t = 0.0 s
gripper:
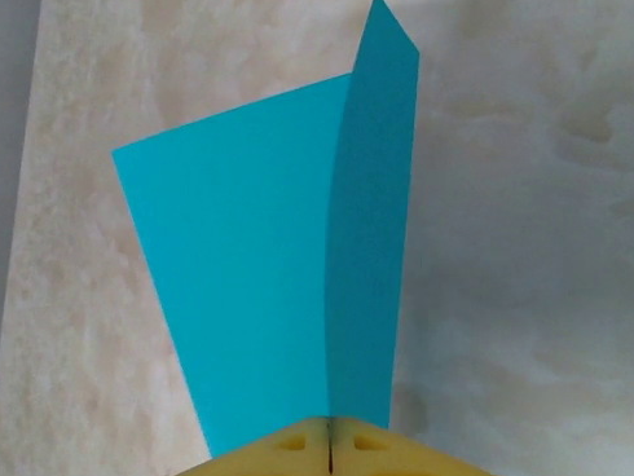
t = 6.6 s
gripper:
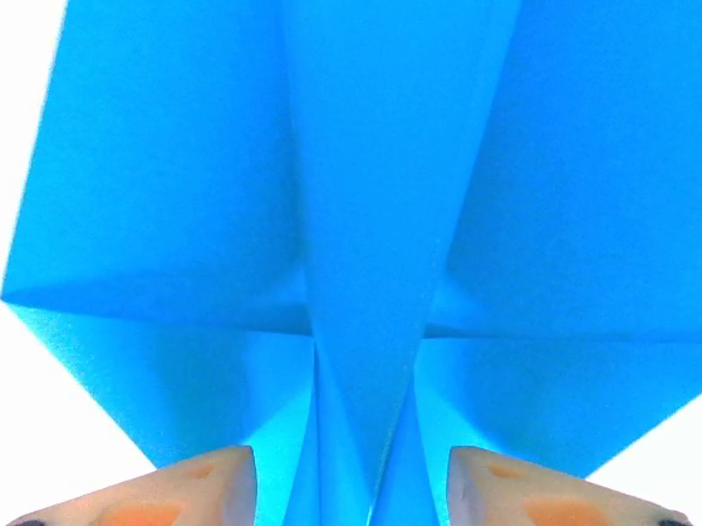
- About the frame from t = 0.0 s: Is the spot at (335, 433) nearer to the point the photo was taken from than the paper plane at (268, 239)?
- yep
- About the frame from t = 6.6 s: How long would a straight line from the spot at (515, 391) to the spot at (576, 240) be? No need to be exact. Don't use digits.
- three centimetres
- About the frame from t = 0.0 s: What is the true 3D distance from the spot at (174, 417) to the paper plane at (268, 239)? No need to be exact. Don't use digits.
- nineteen centimetres
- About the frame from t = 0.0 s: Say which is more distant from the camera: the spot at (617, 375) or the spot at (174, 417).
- the spot at (174, 417)
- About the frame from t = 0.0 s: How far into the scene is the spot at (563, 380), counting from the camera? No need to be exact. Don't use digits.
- thirteen centimetres
